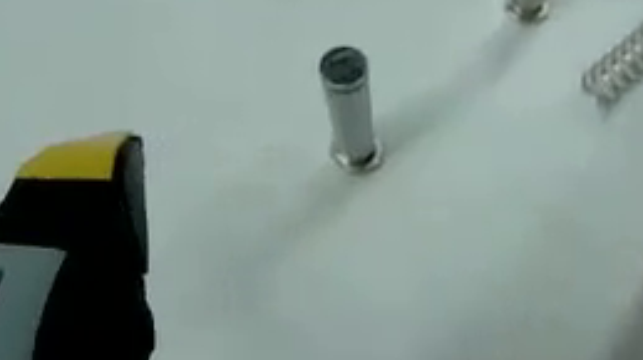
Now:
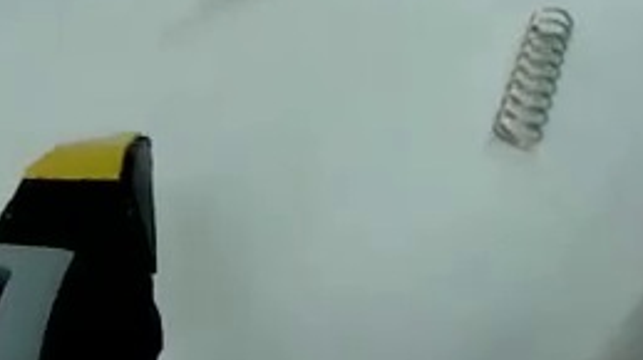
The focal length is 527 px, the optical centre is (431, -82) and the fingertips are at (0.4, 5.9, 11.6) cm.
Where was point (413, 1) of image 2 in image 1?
[537, 174]
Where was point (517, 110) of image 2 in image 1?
out of view
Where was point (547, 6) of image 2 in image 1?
out of view
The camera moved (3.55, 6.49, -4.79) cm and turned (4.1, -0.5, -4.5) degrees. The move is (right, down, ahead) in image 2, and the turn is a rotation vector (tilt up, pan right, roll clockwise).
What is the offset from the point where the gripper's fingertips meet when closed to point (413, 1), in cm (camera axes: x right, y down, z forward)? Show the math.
Match in image 1: (537, 174)
Lens distortion: too large to triangulate
Estimated depth ≈ 19.6 cm
Right of the camera = (x − centre x) × depth ÷ focal length = (413 − 431) × 19.6 ÷ 527 = -0.7 cm
Down from the camera = (y − centre y) × depth ÷ focal length = (1 − (-82)) × 19.6 ÷ 527 = 3.1 cm
From the fingertips = (right, down, depth) − fingertips = (-0.7, 3.1, 19.6) − (0.4, 5.9, 11.6) = (-1.1, -2.8, 8.0) cm
Between the fingers? no
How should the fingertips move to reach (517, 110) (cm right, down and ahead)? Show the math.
Match in image 1: out of view, so can't triangulate
Estimated depth ≈ 16.4 cm
Right of the camera ≈ 2.8 cm
Down from the camera ≈ 6.4 cm
From the fingertips = (right, down, depth) − fingertips = (2.8, 6.4, 16.4) − (0.4, 5.9, 11.6) = (2.4, 0.5, 4.8) cm
Between the fingers? no
